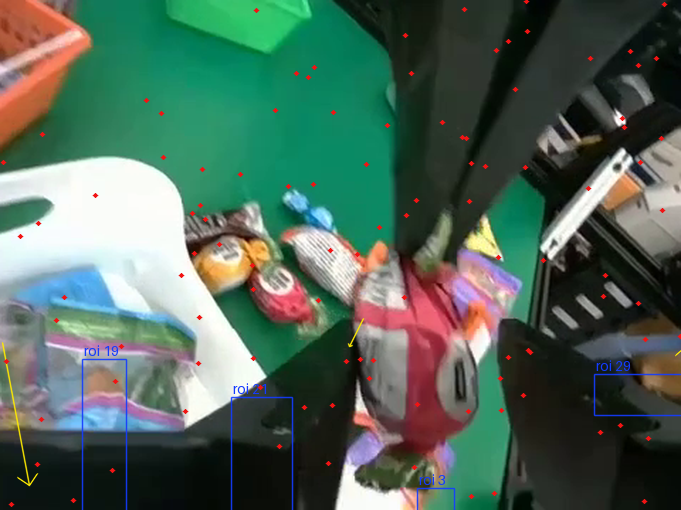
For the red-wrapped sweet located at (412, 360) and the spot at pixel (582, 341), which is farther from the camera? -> The spot at pixel (582, 341).
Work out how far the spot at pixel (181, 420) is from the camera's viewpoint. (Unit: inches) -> 8.6 in.
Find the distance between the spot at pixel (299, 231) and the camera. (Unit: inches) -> 12.0 in.
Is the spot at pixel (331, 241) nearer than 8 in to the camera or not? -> Nope.
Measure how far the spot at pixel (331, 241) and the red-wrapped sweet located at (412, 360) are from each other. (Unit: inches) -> 8.7 in.
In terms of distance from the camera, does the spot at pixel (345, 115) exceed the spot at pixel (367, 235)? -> Yep.
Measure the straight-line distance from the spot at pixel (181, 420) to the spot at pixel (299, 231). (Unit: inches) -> 5.3 in.
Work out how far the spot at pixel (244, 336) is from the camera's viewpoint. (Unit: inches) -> 10.6 in.
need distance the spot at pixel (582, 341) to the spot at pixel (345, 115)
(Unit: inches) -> 20.6 in.
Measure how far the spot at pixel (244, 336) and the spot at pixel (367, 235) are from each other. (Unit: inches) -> 5.6 in.
